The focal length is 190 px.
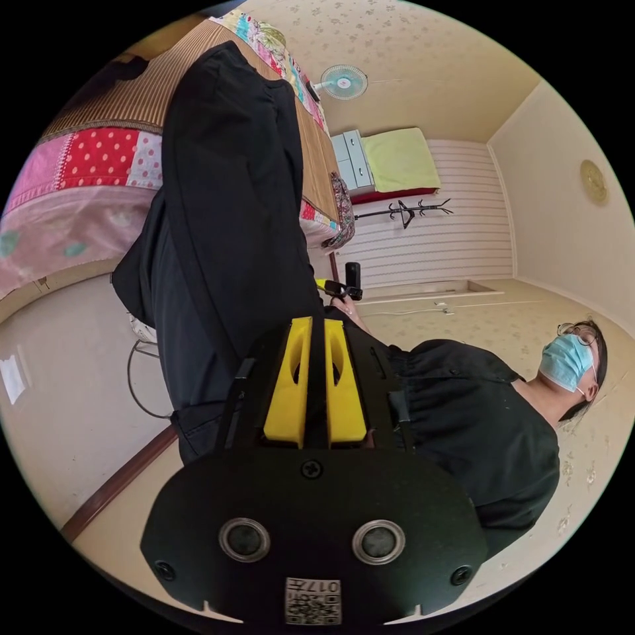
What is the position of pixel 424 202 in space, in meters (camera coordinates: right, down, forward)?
(1.496, -1.752, 2.090)

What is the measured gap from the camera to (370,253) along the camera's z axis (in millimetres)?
2677

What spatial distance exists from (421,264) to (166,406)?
3.197m

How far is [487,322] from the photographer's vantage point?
1027 millimetres

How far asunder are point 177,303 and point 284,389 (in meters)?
0.190

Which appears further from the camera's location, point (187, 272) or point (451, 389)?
point (451, 389)

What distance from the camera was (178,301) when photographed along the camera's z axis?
0.179 m

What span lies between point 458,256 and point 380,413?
3.251 meters

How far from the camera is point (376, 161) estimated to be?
71.06 inches

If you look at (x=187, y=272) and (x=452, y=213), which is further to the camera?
(x=452, y=213)

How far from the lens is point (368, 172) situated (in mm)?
1833

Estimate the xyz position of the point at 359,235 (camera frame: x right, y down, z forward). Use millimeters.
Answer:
(581, -1326, 2586)

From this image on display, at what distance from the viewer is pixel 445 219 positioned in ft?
6.989

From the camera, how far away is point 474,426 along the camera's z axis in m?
0.185

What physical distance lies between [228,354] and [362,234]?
112.34 inches

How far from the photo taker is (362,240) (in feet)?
8.585

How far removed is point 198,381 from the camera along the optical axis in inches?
7.39

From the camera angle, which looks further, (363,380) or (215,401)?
(215,401)

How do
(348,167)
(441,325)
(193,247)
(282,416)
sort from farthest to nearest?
(348,167) > (441,325) > (193,247) > (282,416)

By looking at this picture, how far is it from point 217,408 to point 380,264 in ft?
9.540

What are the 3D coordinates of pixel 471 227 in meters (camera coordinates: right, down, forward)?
(2.313, -1.472, 2.057)

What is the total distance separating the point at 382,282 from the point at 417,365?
2.722 m

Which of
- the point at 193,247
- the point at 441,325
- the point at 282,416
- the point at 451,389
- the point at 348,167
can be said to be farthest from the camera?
the point at 348,167
